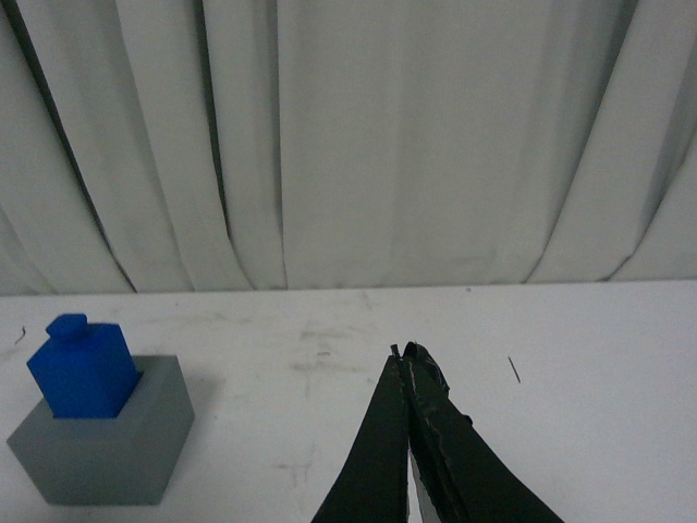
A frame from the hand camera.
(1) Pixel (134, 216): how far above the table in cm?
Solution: 12.8
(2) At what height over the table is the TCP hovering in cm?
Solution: 26.7
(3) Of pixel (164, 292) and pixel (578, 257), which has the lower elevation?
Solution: pixel (164, 292)
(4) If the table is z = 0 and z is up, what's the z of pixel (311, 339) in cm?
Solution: 0.0
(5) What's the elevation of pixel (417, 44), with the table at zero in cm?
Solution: 31.1
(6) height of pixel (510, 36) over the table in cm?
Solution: 31.7
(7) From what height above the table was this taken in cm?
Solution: 33.7
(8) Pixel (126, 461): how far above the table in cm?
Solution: 5.8
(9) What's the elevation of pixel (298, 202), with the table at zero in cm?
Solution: 14.3
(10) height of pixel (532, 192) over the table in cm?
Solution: 15.1
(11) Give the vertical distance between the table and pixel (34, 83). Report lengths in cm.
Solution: 28.2
